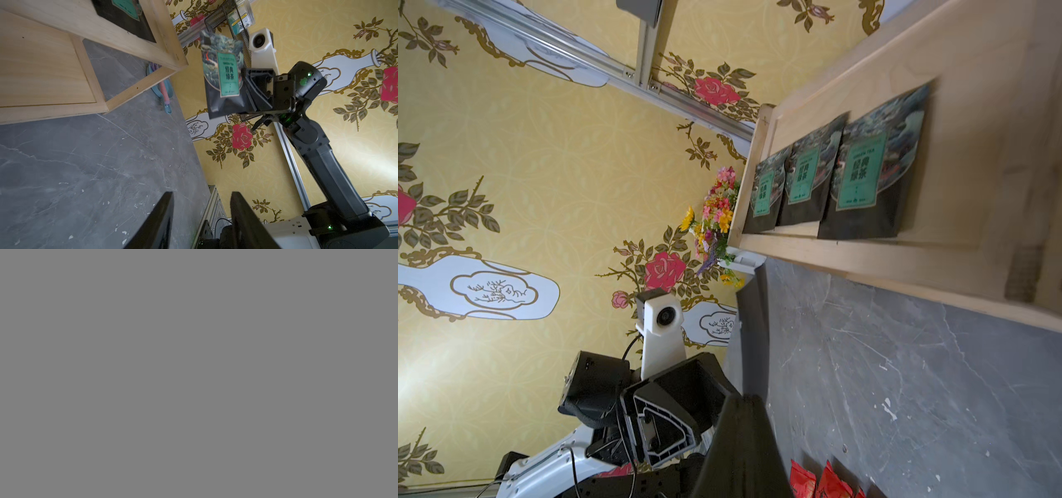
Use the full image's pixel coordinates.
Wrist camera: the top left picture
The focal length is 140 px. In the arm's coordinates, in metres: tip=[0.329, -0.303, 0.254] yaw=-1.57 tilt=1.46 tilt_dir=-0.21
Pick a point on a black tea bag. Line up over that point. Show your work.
Black tea bag: at (223, 73)
Where the gripper would land: (22, 241)
Gap right in the image: about -0.014 m (measured parallel to the ground, though from here the point appears right of the landing spot)
Gap up in the image: about 0.121 m
Image right, in the arm's axes = (cos(yaw), sin(yaw)) = (cos(-1.57), sin(-1.57)) = (0.001, -1.000)
Image up, in the arm's axes = (-sin(yaw), cos(yaw)) = (1.000, 0.001)
Move = gap right * image right + gap up * image up = -0.014 * (0.001, -1.000) + 0.121 * (1.000, 0.001) = (0.121, 0.014) m
Target = tip + move = (0.329, -0.303) + (0.121, 0.014) = (0.450, -0.289) m
Length of the move = sqrt(0.121^2 + 0.014^2) = 0.122 m
Lined up to begin with (within 0.02 m)? 0.122 >= 0.02, so no
